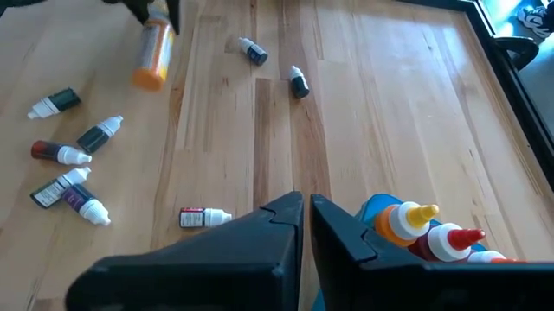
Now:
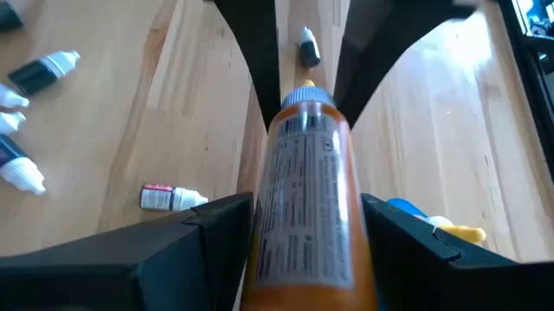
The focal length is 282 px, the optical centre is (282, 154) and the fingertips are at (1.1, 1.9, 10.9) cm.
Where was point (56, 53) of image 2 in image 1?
[107, 119]
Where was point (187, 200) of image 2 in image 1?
[215, 217]
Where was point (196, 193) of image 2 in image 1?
[221, 211]
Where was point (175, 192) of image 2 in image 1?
[205, 212]
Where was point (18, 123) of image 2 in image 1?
[86, 175]
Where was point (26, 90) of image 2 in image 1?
[89, 150]
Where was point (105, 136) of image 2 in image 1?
[147, 175]
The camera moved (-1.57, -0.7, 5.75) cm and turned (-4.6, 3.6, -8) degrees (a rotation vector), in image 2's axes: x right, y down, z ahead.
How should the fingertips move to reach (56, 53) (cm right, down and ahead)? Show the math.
In image 1: (107, 119)
Lens distortion: small
Without the rotation = (107, 119) rotated by (4.6, -3.6, 8) degrees = (87, 67)
Disparity in x = 87 - 56 = 31 px
Pixels from centre = 87 - 282 = -195 px
Depth = (focal length × move right - pixels from centre × move ahead) / disparity = (282 × (-1.57) - (-195) × 5.75) / 31 = (-442.74 - (-1121.25)) / 31 = 678.51 / 31 = 21.9 cm
Right of the camera ≈ -17.8 cm
Down from the camera ≈ -8.0 cm
Offset = (right, down, depth) - fingertips = (-17.8, -8.0, 21.9) - (1.1, 1.9, 10.9) = (-18.9, -9.9, 11.0) cm
Between the fingers? no
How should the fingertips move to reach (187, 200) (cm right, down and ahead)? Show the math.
In image 1: (215, 217)
Lens distortion: small
Without the rotation = (215, 217) rotated by (4.6, -3.6, 8) degrees = (190, 183)
Disparity in y = 183 - 200 = -17 px
Pixels from centre = 183 - 154 = 29 px
Depth = (focal length × move down - pixels from centre × move ahead) / disparity = (282 × (-0.7) - 29 × 5.75) / (-17) = (-197.4 - 166.75) / (-17) = -364.15 / (-17) = 21.4 cm
Right of the camera = (x - centre x) × depth / focal length = (187 - 282) × 21.4 / 282 = -7.2 cm
Down from the camera = (y - centre y) × depth / focal length = (200 - 154) × 21.4 / 282 = 3.5 cm
Offset = (right, down, depth) - fingertips = (-7.2, 3.5, 21.4) - (1.1, 1.9, 10.9) = (-8.3, 1.6, 10.5) cm
Between the fingers? no
